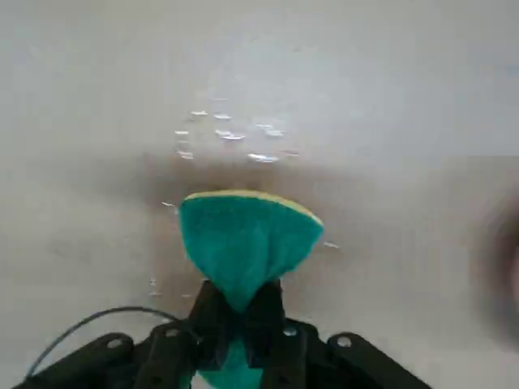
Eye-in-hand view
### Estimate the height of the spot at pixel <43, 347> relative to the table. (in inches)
approximately 0.0 inches

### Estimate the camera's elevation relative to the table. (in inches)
approximately 7.6 inches

